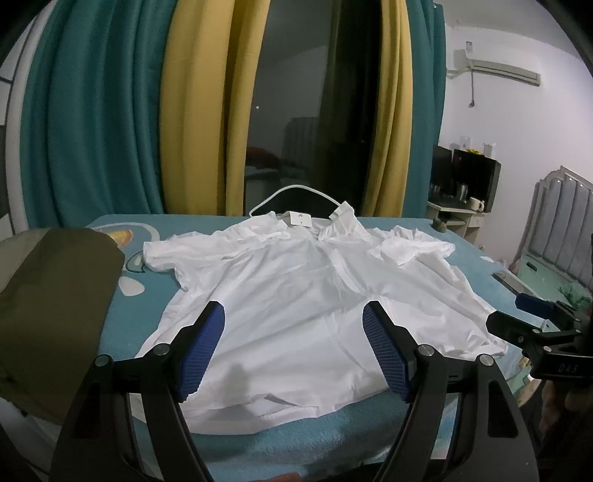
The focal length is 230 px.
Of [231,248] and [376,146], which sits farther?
[376,146]

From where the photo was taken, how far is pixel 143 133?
467mm

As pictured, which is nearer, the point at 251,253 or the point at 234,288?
the point at 234,288

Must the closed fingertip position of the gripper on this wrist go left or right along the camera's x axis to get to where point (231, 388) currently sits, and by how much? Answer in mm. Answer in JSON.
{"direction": "left", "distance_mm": 58}

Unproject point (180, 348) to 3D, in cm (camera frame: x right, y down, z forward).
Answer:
(-4.2, 3.9, 7.0)

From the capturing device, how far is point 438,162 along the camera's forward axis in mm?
1398

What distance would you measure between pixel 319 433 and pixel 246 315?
178mm

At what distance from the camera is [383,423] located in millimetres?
154

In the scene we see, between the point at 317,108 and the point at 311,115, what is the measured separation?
6.8 centimetres

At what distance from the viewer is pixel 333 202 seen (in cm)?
57.5

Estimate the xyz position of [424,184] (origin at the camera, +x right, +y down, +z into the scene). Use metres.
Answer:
(0.741, -0.332, 1.125)

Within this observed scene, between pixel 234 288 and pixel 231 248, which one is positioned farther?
pixel 231 248

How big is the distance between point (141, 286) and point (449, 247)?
27.37 inches

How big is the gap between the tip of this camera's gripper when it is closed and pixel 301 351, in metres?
0.140

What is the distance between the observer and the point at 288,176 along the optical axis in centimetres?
123.5

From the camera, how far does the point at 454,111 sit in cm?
145.9

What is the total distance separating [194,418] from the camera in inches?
5.57

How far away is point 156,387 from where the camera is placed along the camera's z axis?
0.164 ft

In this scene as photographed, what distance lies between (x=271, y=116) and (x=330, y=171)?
1.541 ft

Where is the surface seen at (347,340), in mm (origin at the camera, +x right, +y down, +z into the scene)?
(65, 120, 258)

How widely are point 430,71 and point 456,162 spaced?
0.826 metres

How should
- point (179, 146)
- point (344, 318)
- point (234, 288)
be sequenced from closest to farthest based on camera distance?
point (344, 318) → point (234, 288) → point (179, 146)

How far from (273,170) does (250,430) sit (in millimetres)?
1174

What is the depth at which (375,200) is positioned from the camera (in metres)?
1.067

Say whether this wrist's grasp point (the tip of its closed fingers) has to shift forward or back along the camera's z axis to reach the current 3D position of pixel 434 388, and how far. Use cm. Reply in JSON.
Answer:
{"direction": "back", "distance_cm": 8.1}

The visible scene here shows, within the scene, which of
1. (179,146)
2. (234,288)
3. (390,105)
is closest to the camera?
(234,288)

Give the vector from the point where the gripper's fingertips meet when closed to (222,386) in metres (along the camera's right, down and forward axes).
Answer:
(-0.067, 0.102, 0.047)
